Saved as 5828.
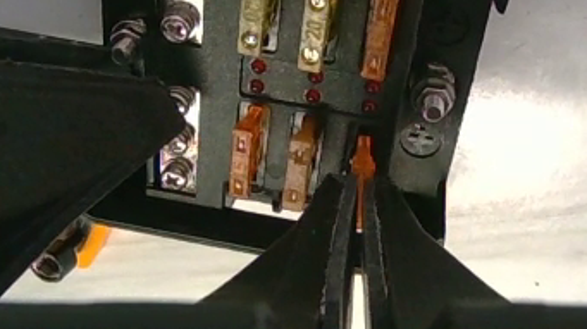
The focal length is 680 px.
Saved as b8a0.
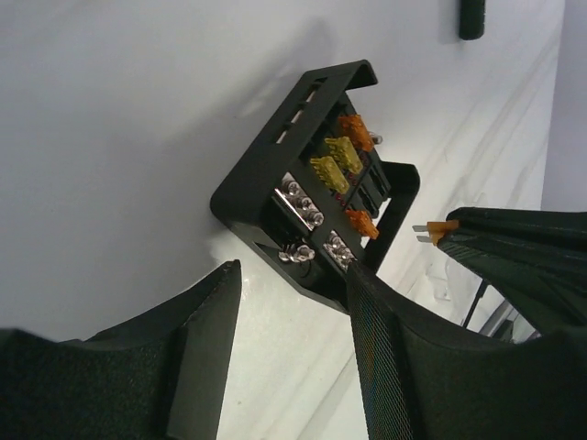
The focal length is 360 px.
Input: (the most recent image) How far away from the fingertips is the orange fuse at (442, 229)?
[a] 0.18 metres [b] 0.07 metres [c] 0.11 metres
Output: [b]
